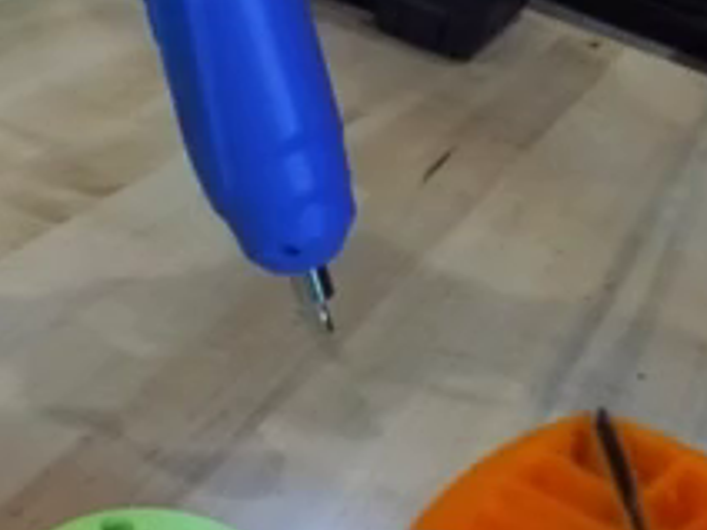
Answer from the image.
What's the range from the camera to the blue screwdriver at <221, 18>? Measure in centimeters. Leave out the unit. 31.5
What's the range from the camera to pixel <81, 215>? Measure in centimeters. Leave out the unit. 52.6
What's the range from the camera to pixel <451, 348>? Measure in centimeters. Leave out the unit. 50.5
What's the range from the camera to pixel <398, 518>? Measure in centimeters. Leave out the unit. 40.9
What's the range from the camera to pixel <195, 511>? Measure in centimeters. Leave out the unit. 38.8
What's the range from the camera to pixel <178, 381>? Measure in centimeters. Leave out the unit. 44.4
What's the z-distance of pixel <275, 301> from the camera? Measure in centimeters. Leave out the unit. 50.3
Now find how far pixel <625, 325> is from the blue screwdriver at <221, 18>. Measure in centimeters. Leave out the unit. 30.0
